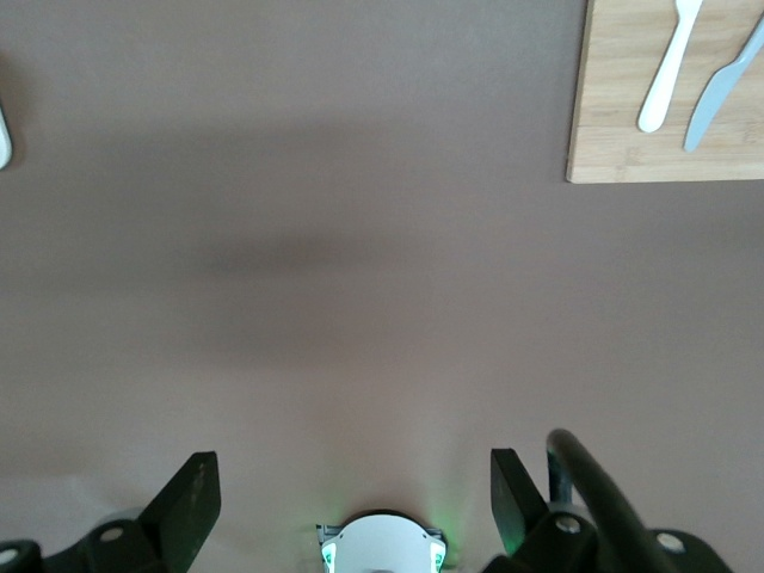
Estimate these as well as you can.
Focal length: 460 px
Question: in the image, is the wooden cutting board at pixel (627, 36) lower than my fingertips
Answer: No.

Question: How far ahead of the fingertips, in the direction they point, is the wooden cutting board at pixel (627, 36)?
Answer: 10.8 inches forward.

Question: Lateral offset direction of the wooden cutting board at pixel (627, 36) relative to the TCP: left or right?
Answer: Right for the wooden cutting board at pixel (627, 36).

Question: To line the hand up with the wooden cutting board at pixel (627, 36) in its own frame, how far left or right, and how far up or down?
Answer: It's 9.1 inches right and 10.0 inches up.

